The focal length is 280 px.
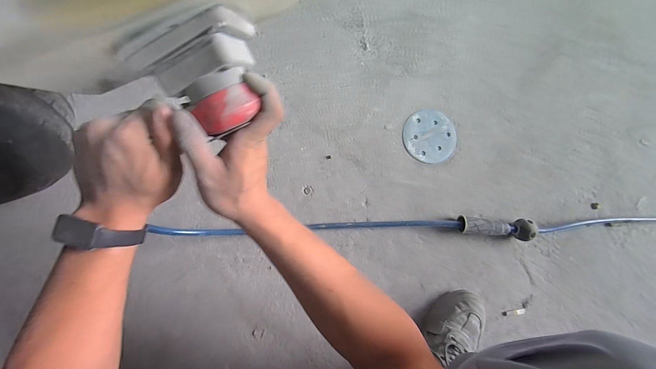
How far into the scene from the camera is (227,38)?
0.774 feet

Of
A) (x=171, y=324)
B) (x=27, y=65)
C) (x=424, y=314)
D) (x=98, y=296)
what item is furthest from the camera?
(x=424, y=314)

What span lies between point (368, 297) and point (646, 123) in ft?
2.676

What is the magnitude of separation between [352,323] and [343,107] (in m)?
0.432

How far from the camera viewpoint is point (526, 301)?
60.1 centimetres

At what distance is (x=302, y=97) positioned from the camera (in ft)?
1.949

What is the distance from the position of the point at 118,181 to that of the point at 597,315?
91.3 centimetres

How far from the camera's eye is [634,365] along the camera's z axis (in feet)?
0.640

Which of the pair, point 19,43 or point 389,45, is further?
point 389,45

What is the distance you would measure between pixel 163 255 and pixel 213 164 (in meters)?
0.381

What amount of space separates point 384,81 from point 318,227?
347mm

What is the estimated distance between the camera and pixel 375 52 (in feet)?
2.028

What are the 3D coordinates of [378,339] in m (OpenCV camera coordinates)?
(0.054, 0.164, 0.295)

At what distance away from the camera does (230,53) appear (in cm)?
23.9

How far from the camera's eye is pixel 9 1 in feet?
0.490

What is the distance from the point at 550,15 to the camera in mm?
657

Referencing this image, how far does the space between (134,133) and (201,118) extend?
5.5 centimetres

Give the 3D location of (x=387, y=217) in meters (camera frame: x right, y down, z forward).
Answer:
(0.125, 0.070, 0.583)

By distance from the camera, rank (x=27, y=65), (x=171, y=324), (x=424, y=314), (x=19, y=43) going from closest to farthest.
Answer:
(x=19, y=43)
(x=27, y=65)
(x=171, y=324)
(x=424, y=314)

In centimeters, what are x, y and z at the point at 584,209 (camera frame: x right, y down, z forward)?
(58.2, 5.7, 63.2)

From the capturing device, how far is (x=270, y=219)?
0.296 m

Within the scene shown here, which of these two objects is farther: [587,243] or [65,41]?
[587,243]

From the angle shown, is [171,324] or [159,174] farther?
[171,324]
